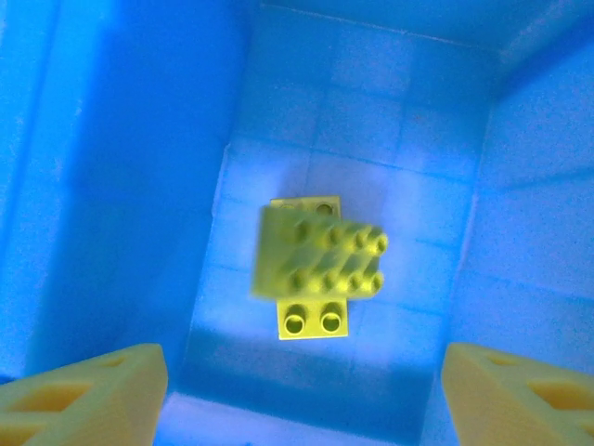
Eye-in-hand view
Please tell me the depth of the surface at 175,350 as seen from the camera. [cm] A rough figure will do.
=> 17 centimeters
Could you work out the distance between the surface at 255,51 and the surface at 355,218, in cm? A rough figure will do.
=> 10 centimeters
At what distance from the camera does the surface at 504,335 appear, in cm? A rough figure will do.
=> 13 centimeters
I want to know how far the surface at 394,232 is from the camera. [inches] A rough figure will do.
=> 7 inches
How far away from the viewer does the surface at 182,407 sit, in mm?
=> 186 millimeters
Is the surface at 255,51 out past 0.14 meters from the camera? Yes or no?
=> Yes
